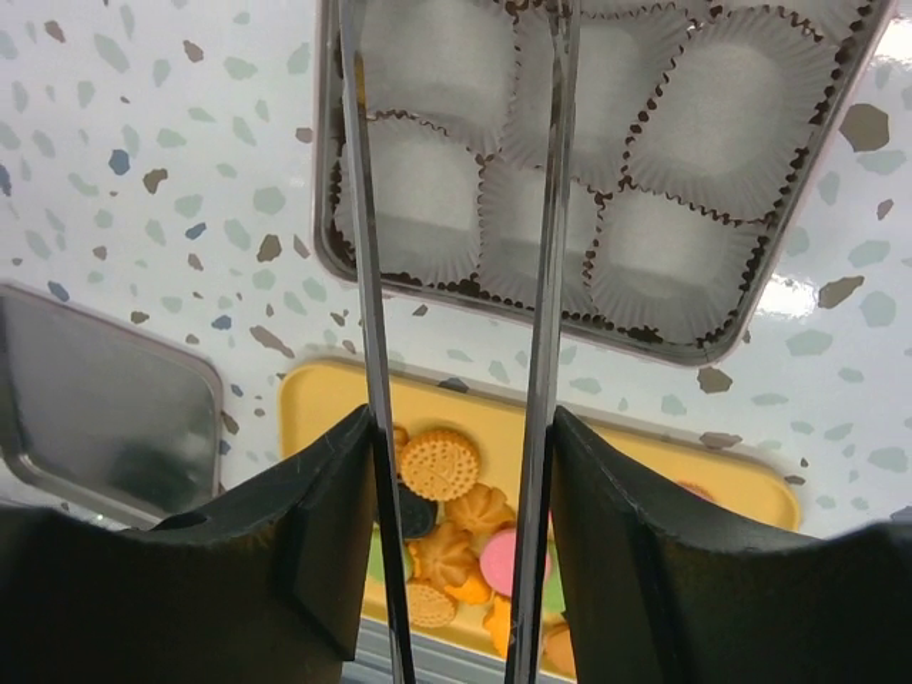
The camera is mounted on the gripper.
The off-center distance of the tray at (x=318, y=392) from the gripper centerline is 0.091 meters left.
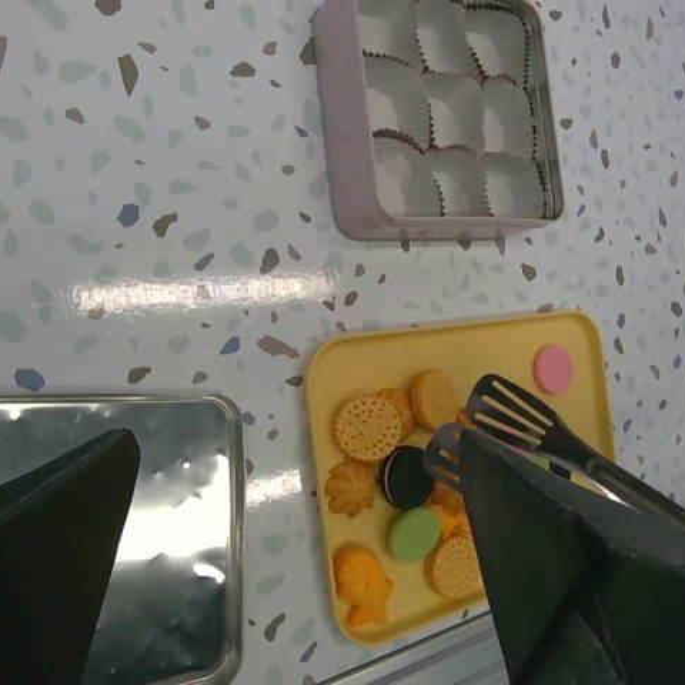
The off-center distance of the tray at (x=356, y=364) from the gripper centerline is 0.031 meters right.
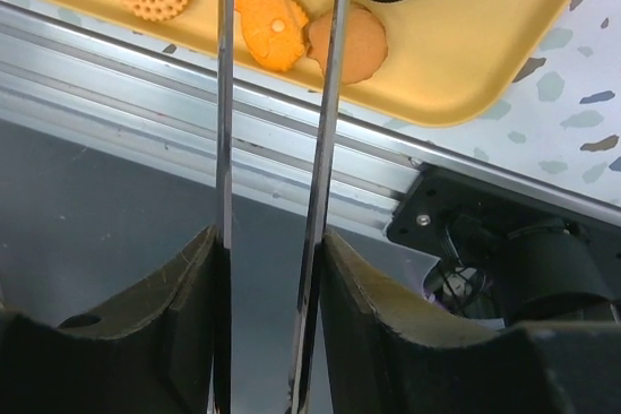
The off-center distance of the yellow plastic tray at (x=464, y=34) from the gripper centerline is 0.101 meters right.
